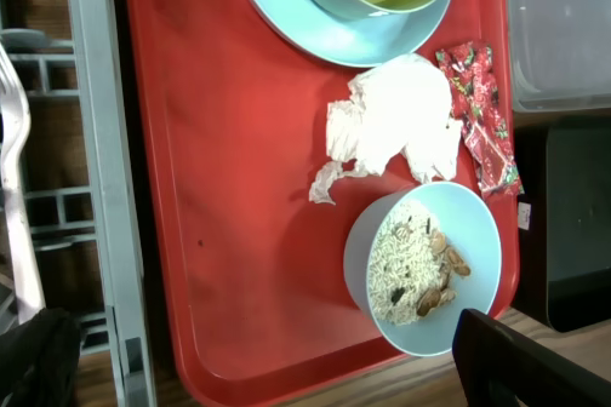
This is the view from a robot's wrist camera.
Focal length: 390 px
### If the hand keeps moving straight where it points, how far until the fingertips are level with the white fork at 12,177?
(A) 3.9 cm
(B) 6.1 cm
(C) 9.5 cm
C

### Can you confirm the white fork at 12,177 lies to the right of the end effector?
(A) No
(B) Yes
A

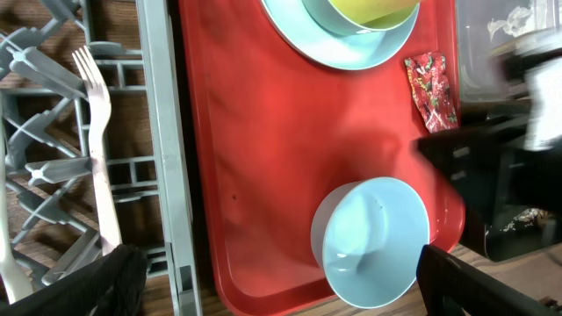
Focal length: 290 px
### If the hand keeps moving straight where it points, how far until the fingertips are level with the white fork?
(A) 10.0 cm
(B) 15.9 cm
A

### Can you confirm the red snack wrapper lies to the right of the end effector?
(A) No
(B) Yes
B

